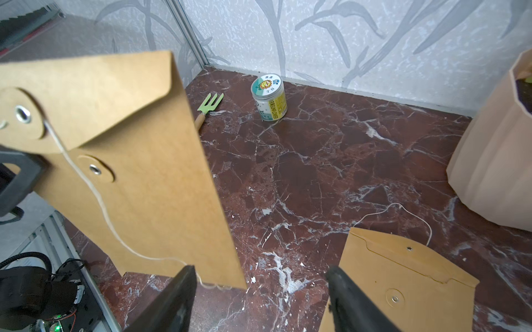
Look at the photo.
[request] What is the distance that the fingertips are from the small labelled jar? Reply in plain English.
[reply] It measures 0.448 m.
